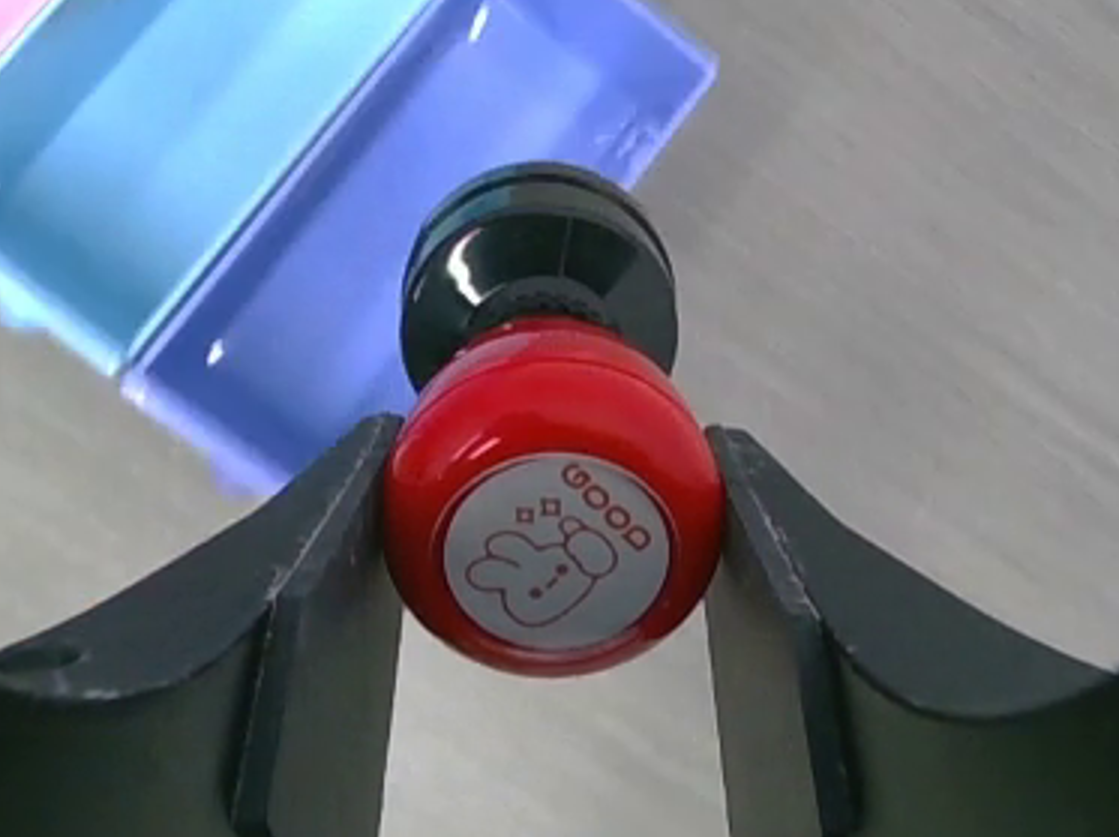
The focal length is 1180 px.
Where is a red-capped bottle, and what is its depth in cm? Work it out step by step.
Location: (553, 490)
Opposite edges: (409, 420), (694, 420)
Size in pixels = 694 - 409 = 285 px
Physical size ≈ 2.9 cm
Depth = focal length · physical size / size in pixels = 1180 · 2.9 / 285 = 12.0 cm
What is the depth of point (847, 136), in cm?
41.2
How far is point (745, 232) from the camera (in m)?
0.405
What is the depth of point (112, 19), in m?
0.338
